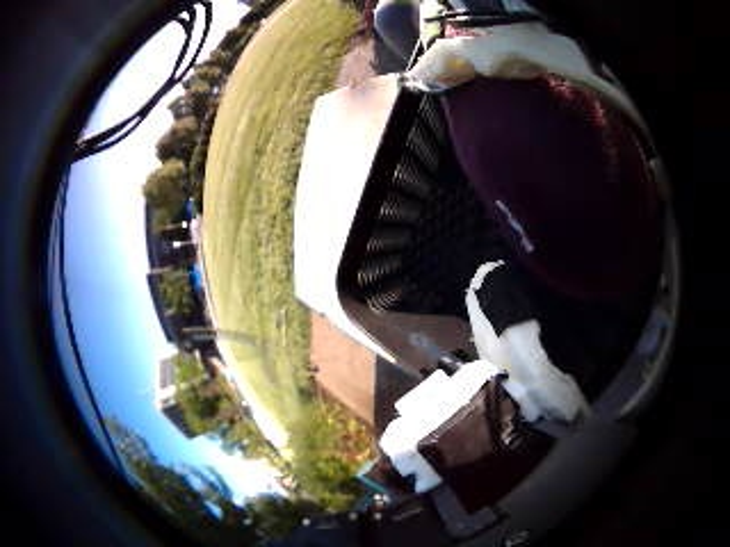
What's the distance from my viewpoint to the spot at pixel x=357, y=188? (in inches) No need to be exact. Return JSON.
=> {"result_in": 12}
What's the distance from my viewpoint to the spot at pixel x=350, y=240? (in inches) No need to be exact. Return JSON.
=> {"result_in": 6}
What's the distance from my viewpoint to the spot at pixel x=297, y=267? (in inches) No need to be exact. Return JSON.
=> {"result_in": 19}
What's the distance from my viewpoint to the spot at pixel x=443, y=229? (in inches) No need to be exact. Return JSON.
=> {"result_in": 9}
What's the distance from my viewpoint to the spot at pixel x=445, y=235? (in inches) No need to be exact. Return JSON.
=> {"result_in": 9}
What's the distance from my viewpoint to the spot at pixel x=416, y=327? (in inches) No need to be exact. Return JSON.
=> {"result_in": 8}
